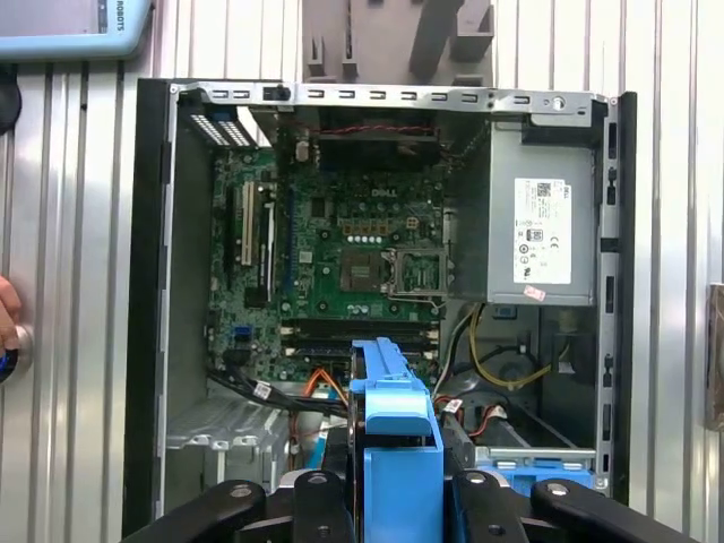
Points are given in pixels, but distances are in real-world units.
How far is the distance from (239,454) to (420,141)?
0.892 feet

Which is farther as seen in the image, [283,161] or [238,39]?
[238,39]

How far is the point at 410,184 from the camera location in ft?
1.555

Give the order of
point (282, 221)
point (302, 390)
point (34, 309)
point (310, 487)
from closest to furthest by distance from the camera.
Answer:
point (310, 487) → point (282, 221) → point (302, 390) → point (34, 309)

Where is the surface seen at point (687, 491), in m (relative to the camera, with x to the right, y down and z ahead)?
(0.361, 0.237, 0.489)

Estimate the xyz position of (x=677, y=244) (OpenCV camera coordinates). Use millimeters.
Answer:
(353, -35, 493)

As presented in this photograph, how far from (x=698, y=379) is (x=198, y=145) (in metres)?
0.582

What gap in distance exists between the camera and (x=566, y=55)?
1.633 feet

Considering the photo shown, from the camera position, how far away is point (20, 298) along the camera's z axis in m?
0.491

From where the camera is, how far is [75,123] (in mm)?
496

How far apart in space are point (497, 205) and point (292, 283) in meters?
0.229

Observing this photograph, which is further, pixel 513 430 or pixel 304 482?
pixel 513 430

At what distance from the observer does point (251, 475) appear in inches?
13.32

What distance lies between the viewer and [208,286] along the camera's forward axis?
1.530 feet

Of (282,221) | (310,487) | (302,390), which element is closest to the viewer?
(310,487)

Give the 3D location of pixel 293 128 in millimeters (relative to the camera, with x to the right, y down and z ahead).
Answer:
(-57, -128, 389)

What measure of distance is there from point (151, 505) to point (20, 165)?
40.8 centimetres

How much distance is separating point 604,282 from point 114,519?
1.779 feet

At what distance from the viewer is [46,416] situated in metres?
0.489

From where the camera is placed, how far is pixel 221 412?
1.355ft

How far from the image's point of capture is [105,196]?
49.4 centimetres

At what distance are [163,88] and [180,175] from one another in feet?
0.250

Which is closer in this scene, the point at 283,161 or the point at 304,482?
the point at 304,482
